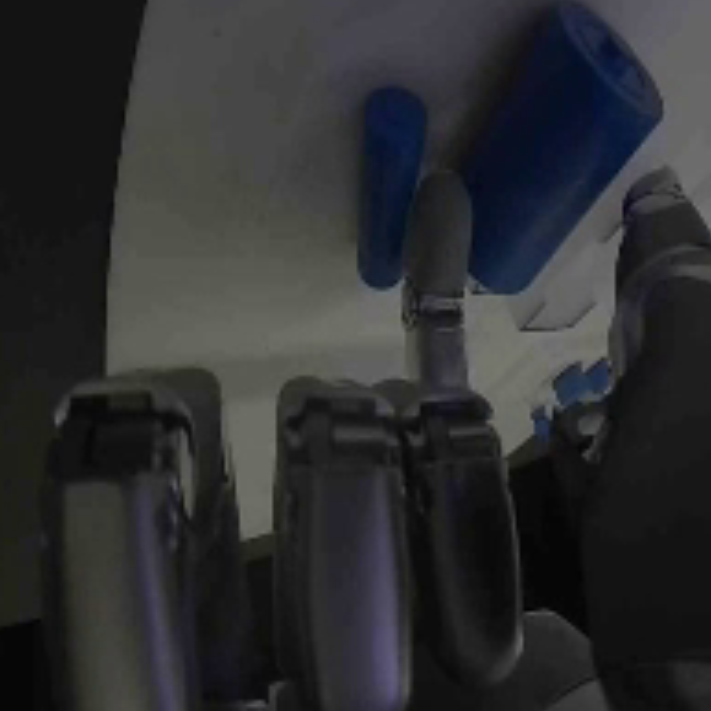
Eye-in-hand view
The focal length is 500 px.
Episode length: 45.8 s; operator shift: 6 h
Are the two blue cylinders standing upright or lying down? Lying down
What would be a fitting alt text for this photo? A dim view of a robotic hand reaching toward objects on a pale surface.
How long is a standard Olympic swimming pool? A standard Olympic swimming pool is 50 metres long.
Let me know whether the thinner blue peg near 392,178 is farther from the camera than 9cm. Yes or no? yes
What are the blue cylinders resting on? The blue cylinders are resting on a pale, whitish surface.
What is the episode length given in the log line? The episode length is 45.8 s.
